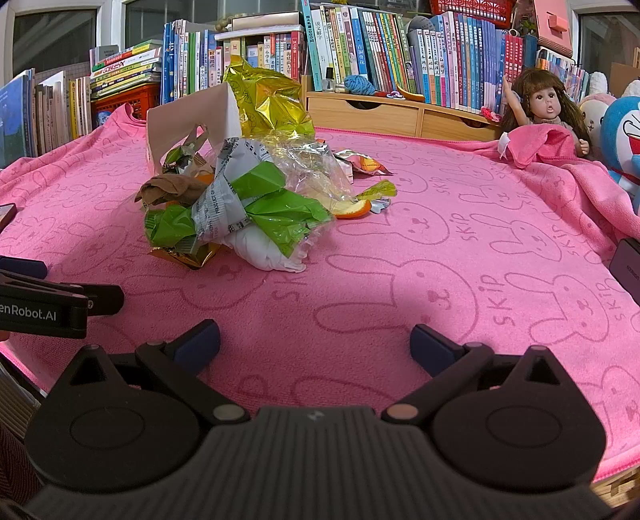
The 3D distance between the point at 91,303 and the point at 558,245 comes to thirty-nine centimetres.
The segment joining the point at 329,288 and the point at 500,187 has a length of thirty-two centimetres.
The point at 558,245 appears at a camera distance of twenty-four centimetres.
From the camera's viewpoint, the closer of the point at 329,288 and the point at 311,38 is the point at 329,288.
